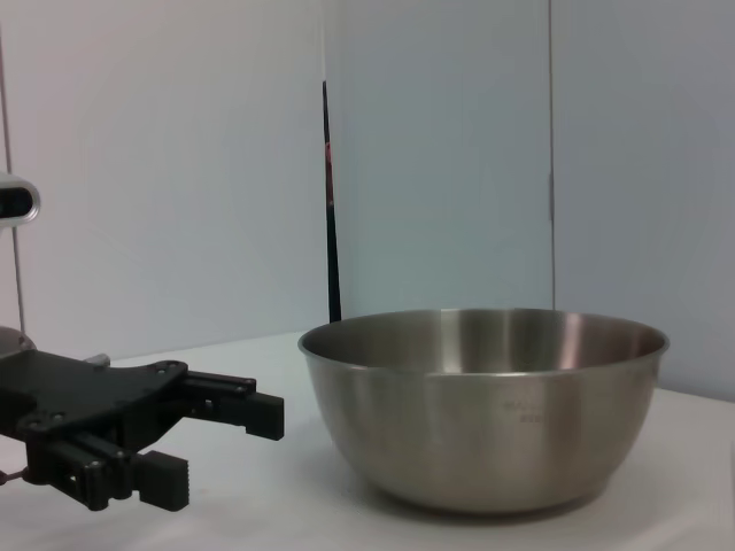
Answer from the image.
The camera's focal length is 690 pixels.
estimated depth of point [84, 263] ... 81.6 cm
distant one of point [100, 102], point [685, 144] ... point [100, 102]
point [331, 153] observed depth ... 100.6 cm
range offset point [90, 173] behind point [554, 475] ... 44.8 cm
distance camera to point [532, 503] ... 36.7 cm
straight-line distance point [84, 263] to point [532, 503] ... 63.0 cm
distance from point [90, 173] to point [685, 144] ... 62.8 cm
